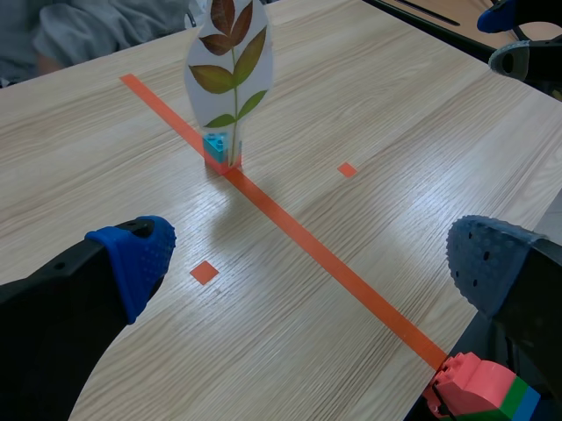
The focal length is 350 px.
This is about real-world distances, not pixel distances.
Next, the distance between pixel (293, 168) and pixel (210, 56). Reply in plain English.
Estimated: 17.9 cm.
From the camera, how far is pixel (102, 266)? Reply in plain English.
Estimated at 8.2 cm.
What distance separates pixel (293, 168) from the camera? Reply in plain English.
That's 42.7 cm.
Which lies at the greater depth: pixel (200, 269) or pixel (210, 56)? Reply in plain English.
Pixel (200, 269) is further away.
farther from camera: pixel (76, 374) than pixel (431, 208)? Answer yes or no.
No
